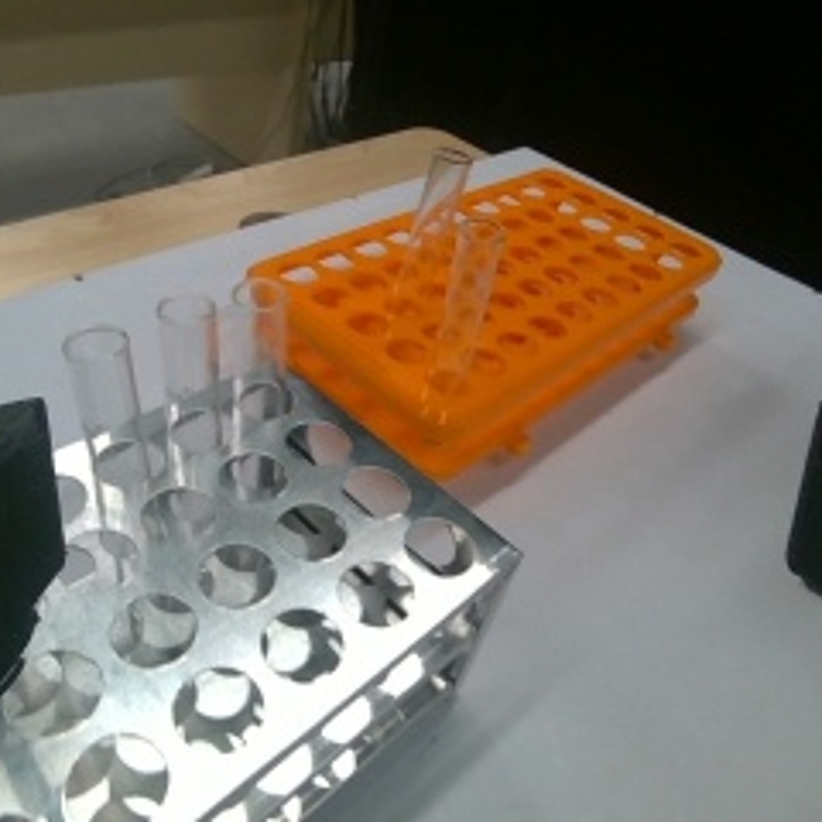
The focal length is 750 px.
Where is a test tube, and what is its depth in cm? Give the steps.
Pixel: (97, 347)
Endpoints: (92, 327), (127, 529)
Size in pixels = sqrt((127 - 92)^2 + (529 - 327)^2) = 205 px
True size ≈ 5.0 cm
Distance = focal length * true size / size in pixels = 750 * 5.0 / 205 = 18.3 cm
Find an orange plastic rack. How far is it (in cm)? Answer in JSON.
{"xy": [604, 268], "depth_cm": 37.1}
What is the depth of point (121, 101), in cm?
231.4
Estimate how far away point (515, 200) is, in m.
0.425
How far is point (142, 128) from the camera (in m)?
2.183
